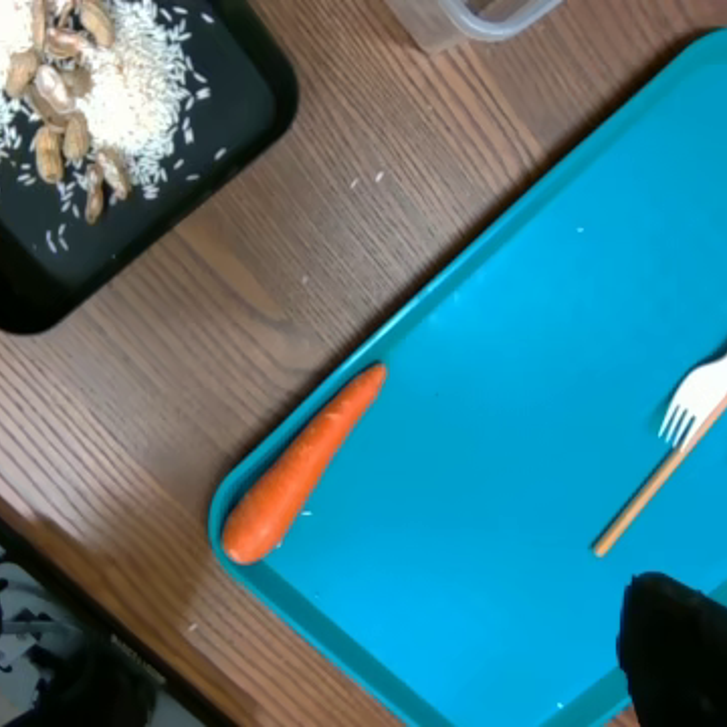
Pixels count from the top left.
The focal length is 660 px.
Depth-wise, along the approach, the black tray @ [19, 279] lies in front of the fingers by twenty-six centimetres.
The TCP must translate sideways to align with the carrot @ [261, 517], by three centimetres to the left.
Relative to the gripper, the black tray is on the left.
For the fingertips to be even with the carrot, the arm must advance twenty-two centimetres.
